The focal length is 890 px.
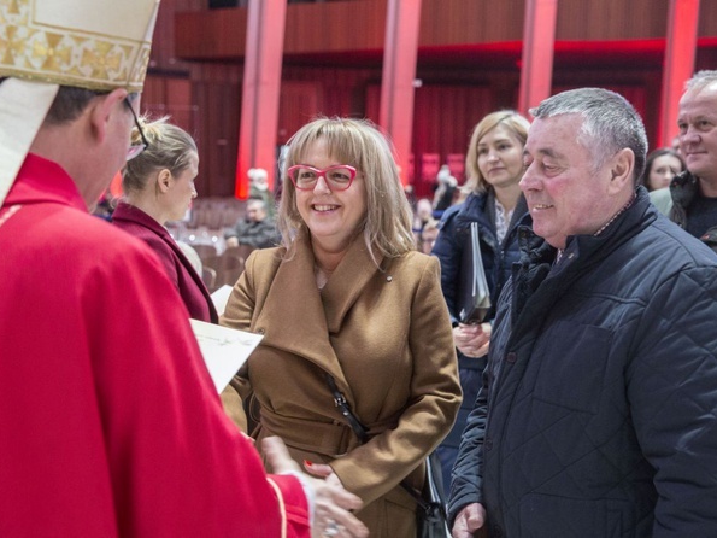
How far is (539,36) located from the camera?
1424 centimetres

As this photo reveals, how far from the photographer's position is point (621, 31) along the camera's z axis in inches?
610

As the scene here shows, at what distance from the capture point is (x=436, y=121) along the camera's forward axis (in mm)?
20535

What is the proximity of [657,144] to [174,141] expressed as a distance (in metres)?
16.3

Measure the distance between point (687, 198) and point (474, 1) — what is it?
47.7ft

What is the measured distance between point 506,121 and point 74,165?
2651 millimetres

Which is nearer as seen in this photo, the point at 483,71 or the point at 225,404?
the point at 225,404

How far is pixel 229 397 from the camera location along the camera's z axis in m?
2.07

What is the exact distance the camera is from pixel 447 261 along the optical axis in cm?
330

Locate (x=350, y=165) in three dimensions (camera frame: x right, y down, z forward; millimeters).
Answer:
(-20, -248, 2156)

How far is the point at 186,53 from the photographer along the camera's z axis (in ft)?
63.2

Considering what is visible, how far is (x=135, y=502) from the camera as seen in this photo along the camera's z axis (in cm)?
105

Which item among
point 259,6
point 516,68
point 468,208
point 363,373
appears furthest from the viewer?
point 516,68

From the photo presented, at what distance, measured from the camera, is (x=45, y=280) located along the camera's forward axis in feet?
3.30

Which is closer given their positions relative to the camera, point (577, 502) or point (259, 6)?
point (577, 502)

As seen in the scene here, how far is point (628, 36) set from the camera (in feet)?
50.7

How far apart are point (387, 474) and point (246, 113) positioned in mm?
12989

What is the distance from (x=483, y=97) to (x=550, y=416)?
1911cm

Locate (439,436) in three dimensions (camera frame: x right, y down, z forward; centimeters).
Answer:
(18, 38, 202)

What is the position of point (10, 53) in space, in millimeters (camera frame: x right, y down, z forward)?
(-435, -269, 1116)

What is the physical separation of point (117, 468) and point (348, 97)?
19671mm

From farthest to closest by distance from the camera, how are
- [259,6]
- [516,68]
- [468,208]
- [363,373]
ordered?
[516,68] > [259,6] > [468,208] > [363,373]

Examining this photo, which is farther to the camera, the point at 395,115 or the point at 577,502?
the point at 395,115
